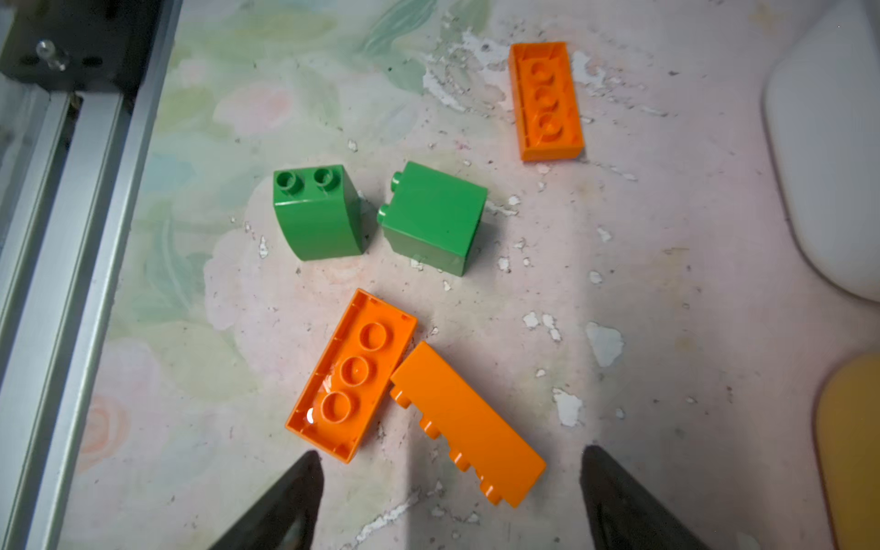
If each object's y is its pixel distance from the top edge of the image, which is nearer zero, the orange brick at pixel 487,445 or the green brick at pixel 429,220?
the green brick
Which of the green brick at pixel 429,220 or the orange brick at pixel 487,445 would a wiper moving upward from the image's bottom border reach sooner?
the orange brick
